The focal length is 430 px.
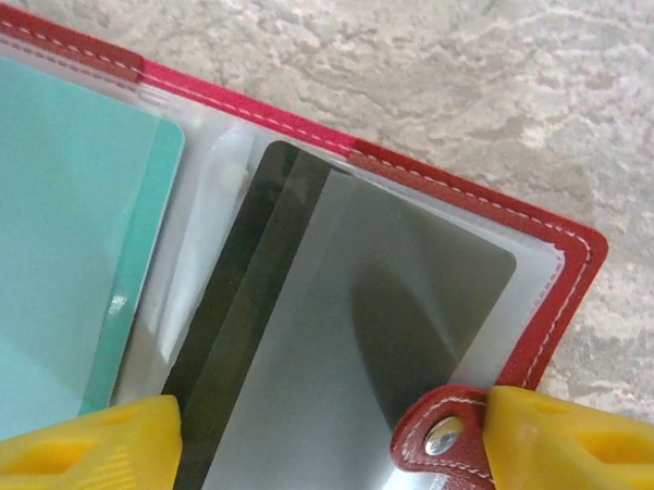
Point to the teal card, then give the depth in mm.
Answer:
(53,240), 84 mm

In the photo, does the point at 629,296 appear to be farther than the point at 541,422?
Yes

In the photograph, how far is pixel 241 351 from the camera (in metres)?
0.09

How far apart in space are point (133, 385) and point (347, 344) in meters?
0.05

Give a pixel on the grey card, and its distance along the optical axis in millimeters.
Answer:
(347, 316), 86 millimeters

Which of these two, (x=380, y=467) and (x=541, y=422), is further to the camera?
(x=380, y=467)

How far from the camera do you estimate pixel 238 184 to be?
8.3 centimetres

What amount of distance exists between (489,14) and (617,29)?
2.6 centimetres

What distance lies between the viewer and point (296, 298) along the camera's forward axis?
8.6 centimetres

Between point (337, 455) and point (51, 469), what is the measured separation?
55mm

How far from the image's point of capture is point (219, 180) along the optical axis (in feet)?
0.28

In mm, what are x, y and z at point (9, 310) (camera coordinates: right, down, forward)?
(-66, 14, 87)

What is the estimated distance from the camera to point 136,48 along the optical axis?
8.4 centimetres

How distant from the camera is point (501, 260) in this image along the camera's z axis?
8.5 cm

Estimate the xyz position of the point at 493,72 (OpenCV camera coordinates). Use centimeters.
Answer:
(3.3, -3.5, 8.5)

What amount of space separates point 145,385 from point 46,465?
23mm

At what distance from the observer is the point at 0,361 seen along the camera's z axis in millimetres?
89

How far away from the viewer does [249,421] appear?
0.302 ft
